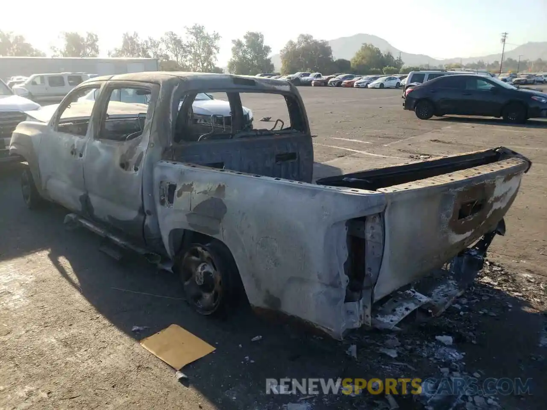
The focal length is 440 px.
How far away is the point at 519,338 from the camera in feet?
10.3

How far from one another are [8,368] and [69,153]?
96.5 inches

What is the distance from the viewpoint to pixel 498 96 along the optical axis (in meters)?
15.1

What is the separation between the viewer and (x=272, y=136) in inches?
169

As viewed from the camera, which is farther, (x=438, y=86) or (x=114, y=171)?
(x=438, y=86)

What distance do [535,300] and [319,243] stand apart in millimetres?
2406

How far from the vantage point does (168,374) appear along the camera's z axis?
2.83m

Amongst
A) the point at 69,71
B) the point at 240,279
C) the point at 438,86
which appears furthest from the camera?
the point at 69,71

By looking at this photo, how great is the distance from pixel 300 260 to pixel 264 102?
76.3ft

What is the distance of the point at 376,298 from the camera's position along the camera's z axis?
2479 millimetres

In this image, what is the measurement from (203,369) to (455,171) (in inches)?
103

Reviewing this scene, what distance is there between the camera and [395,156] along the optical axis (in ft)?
31.6

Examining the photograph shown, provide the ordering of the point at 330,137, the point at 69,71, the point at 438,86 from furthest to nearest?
1. the point at 69,71
2. the point at 438,86
3. the point at 330,137

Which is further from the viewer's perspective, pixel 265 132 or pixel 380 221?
pixel 265 132

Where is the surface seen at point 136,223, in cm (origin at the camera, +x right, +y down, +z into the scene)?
(-120, 16, 381)

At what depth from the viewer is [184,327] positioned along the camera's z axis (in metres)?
3.34

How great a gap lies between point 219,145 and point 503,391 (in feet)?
9.12

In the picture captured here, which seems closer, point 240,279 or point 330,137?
point 240,279

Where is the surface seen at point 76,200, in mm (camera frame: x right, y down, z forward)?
(-2113, -48, 4684)

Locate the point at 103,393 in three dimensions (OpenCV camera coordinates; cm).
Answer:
(-104, 115, 266)

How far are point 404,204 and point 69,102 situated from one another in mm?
4160

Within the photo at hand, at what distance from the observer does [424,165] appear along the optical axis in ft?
12.7

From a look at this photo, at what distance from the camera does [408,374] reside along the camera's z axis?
2.79m
